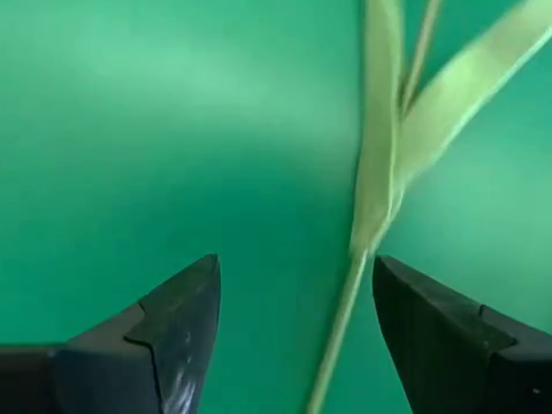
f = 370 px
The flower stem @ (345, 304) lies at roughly 13.8 cm from the camera.
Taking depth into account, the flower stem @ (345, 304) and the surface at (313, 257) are 2.2 cm apart.
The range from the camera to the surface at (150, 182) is 12.7 cm.
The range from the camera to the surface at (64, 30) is 11.8 cm.
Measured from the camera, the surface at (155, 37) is 12.1 cm away.
